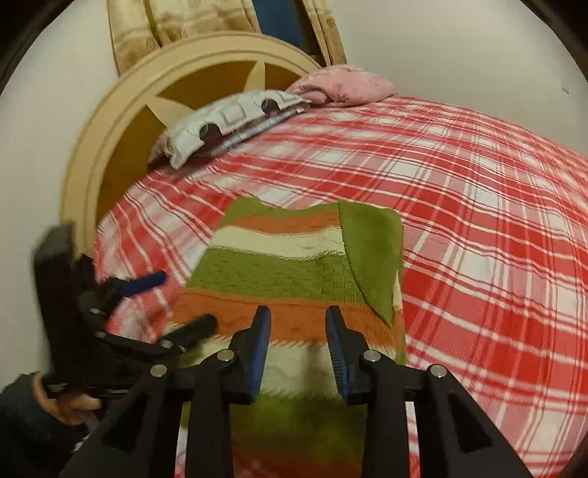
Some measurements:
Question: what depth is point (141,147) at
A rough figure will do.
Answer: Approximately 67 centimetres.

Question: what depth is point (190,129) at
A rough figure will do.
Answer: Approximately 53 centimetres.

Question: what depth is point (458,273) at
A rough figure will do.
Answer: Approximately 20 centimetres.

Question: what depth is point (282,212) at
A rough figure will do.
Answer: Approximately 28 centimetres.

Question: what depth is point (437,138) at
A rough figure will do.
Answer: Approximately 44 centimetres.

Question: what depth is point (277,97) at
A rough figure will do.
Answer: Approximately 71 centimetres.

